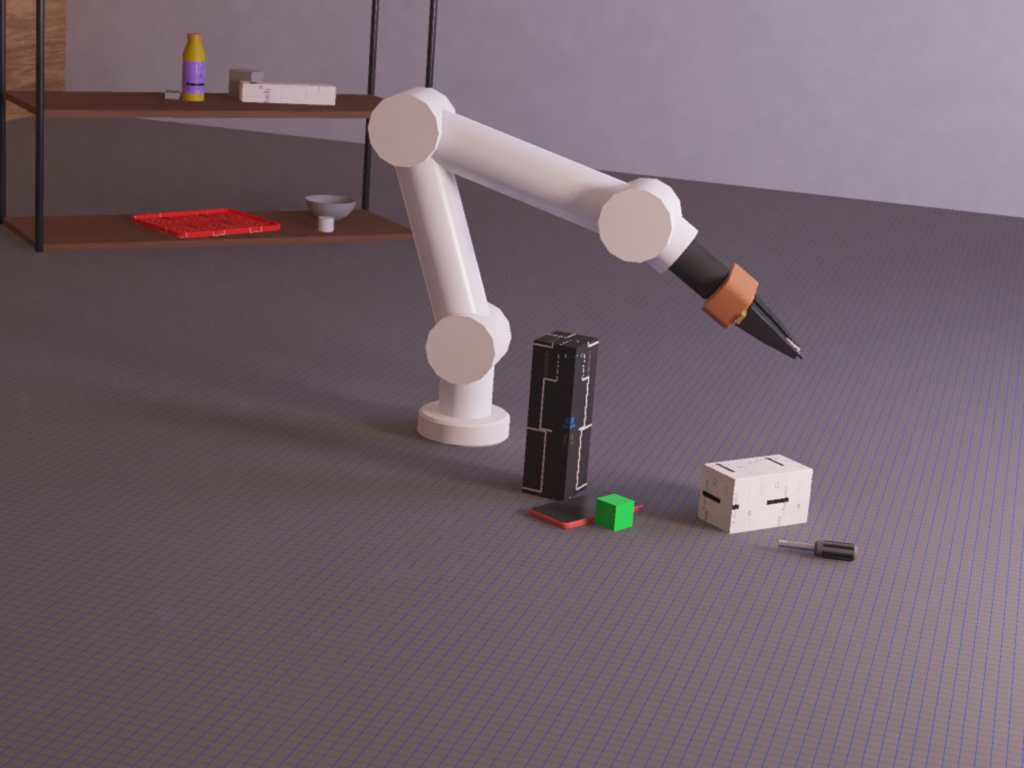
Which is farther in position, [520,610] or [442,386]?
[442,386]

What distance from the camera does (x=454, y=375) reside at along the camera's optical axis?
264.2cm

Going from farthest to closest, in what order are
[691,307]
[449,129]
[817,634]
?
1. [691,307]
2. [449,129]
3. [817,634]

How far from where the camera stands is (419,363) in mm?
3097

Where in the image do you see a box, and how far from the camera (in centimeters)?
[560, 415], 242.9 centimeters

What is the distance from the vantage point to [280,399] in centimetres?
283.0

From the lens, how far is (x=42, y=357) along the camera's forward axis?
296.6 cm

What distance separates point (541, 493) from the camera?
2465 mm

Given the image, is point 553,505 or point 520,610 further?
point 553,505

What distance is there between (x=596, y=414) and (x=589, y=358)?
1.439ft

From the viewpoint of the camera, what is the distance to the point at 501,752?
1.736m

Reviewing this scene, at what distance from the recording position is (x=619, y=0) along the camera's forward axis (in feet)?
17.206

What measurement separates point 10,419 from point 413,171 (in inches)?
26.26

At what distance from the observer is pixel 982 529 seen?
8.094ft

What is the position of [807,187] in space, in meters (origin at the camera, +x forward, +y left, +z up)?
(5.219, -0.825, 0.549)

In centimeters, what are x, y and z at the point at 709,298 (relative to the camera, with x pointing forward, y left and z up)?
(255.8, -27.0, 11.7)

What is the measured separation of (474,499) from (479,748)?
28.47 inches

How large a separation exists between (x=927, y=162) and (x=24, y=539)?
11.418ft

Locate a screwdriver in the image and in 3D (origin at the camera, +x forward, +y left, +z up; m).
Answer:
[825,549], at (2.304, -0.386, -0.204)
